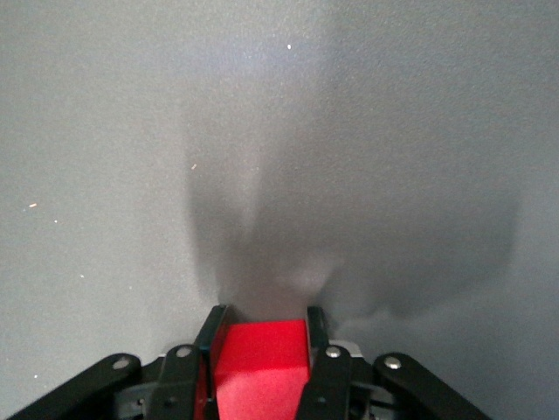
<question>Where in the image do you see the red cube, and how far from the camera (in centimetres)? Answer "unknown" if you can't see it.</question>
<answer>(x=260, y=363), 12.2 cm</answer>
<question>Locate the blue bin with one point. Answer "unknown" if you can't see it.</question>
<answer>unknown</answer>
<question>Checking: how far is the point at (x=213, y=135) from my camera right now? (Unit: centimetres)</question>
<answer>Approx. 13.7 cm</answer>
